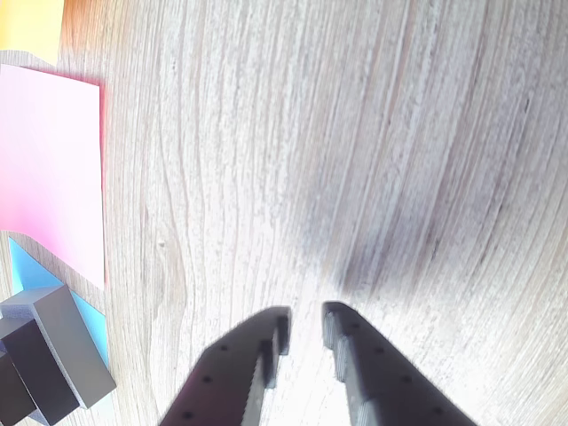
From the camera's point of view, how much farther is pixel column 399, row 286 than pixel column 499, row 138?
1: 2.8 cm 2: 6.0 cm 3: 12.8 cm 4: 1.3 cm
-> 1
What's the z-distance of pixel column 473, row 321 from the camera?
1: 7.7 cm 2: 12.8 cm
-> 2
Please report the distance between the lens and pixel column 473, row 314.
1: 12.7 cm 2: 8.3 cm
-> 1
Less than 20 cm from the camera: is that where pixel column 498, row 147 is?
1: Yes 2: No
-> 1
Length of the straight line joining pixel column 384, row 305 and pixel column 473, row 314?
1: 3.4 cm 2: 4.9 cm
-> 1
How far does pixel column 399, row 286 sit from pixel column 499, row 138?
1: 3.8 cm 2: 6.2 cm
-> 2
